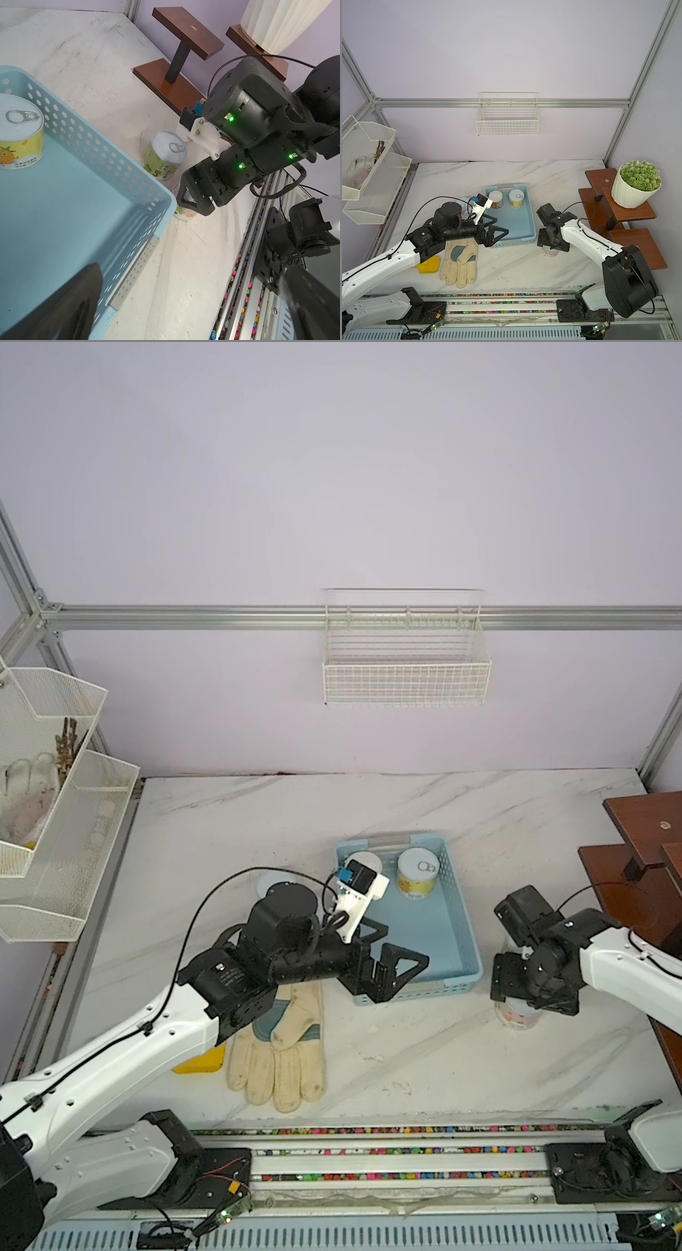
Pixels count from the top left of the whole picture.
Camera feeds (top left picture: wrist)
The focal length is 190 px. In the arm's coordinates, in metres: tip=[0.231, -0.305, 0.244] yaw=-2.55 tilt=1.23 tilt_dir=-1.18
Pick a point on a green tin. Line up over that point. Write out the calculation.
Green tin: at (165, 155)
Spot straight below the gripper: (109, 316)
Gap right in the image ≈ 0.025 m
Gap up in the image ≈ 0.223 m
Image right, in the arm's axes = (cos(yaw), sin(yaw)) = (cos(-2.55), sin(-2.55)) = (-0.830, -0.558)
Image up, in the arm's axes = (-sin(yaw), cos(yaw)) = (0.558, -0.830)
Move = gap right · image right + gap up · image up = 0.025 · (-0.830, -0.558) + 0.223 · (0.558, -0.830) = (0.104, -0.199) m
Goal = tip + move = (0.231, -0.305) + (0.104, -0.199) = (0.335, -0.504) m
Distance to move = √(0.104² + (-0.199)²) = 0.225 m
Lined up before the move (within 0.02 m)? 0.225 ≥ 0.02, so no
